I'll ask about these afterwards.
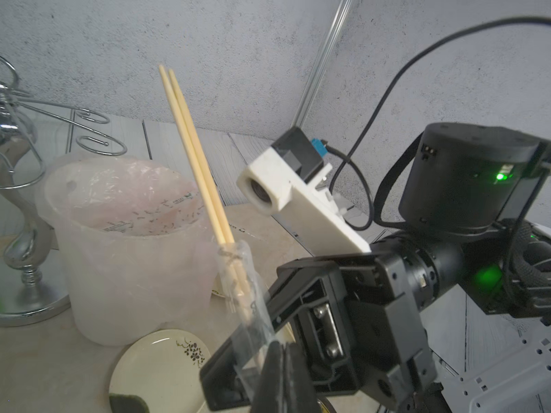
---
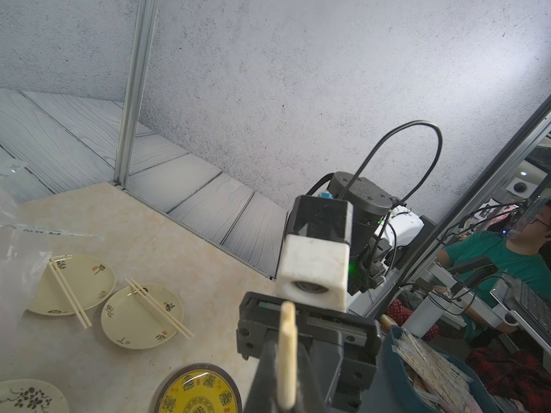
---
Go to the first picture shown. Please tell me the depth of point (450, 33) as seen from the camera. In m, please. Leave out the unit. 0.573
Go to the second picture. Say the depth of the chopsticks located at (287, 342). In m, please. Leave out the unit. 0.073
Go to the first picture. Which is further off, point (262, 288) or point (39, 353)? point (39, 353)
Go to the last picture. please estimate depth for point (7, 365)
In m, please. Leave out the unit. 0.336
